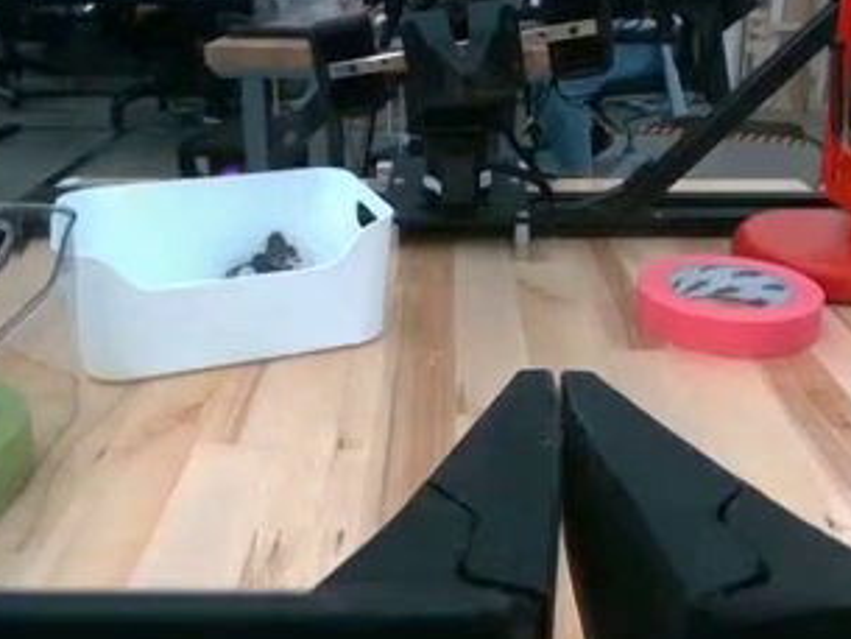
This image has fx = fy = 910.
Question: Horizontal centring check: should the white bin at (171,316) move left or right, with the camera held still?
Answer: Right.

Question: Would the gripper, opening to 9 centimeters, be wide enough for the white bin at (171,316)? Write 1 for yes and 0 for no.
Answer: 0

